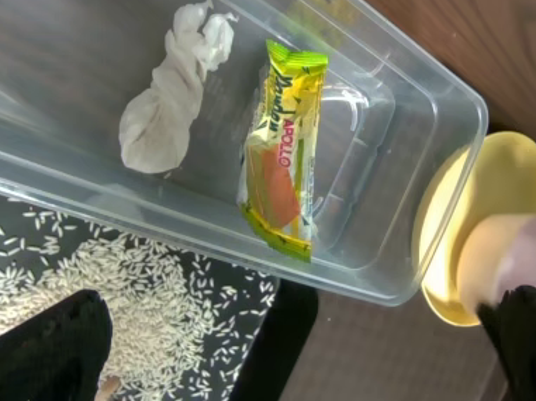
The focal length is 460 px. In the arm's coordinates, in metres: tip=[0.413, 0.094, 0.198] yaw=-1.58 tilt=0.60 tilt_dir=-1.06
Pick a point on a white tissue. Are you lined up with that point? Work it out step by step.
White tissue: pixel (162, 110)
Spot straight below the gripper: (132, 164)
Error right in the picture ≈ 0.017 m
Error up in the picture ≈ 0.028 m
Picture right, in the arm's axes = (cos(yaw), sin(yaw)) = (cos(-1.58), sin(-1.58)) = (-0.009, -1.000)
Picture up, in the arm's axes = (-sin(yaw), cos(yaw)) = (1.000, -0.009)
Move = error right × picture right + error up × picture up = 0.017 × (-0.009, -1.000) + 0.028 × (1.000, -0.009) = (0.028, -0.017) m
New position = tip + move = (0.413, 0.094) + (0.028, -0.017) = (0.441, 0.077) m
Length of the move = √(0.028² + (-0.017)²) = 0.033 m
Lined up (within 0.02 m)? 0.033 ≥ 0.02, so no
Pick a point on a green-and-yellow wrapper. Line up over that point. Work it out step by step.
Green-and-yellow wrapper: pixel (280, 144)
Spot straight below the gripper: (132, 164)
Error right in the picture ≈ 0.077 m
Error up in the picture ≈ 0.009 m
Picture right, in the arm's axes = (cos(yaw), sin(yaw)) = (cos(-1.58), sin(-1.58)) = (-0.009, -1.000)
Picture up, in the arm's axes = (-sin(yaw), cos(yaw)) = (1.000, -0.009)
Move = error right × picture right + error up × picture up = 0.077 × (-0.009, -1.000) + 0.009 × (1.000, -0.009) = (0.008, -0.077) m
New position = tip + move = (0.413, 0.094) + (0.008, -0.077) = (0.421, 0.017) m
Length of the move = √(0.008² + (-0.077)²) = 0.077 m
Lined up already (within 0.02 m)? 0.077 ≥ 0.02, so no
